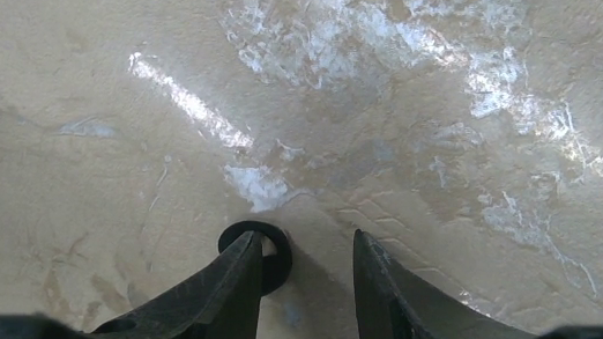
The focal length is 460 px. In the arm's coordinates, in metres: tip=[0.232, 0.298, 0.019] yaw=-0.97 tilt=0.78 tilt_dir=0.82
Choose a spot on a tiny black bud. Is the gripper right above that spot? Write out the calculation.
Tiny black bud: at (278, 270)
Spot straight below the gripper: (310, 234)
Error right in the image ≈ -0.011 m
Error up in the image ≈ -0.013 m
Image right, in the arm's axes = (cos(yaw), sin(yaw)) = (cos(-0.97), sin(-0.97)) = (0.565, -0.825)
Image up, in the arm's axes = (-sin(yaw), cos(yaw)) = (0.825, 0.565)
Move = error right × image right + error up × image up = -0.011 × (0.565, -0.825) + (-0.013) × (0.825, 0.565) = (-0.017, 0.002) m
Target = tip + move = (0.232, 0.298) + (-0.017, 0.002) = (0.215, 0.300) m
Distance to move = √((-0.017)² + 0.002²) = 0.017 m
Lined up (within 0.02 m)? 0.017 < 0.02, so yes
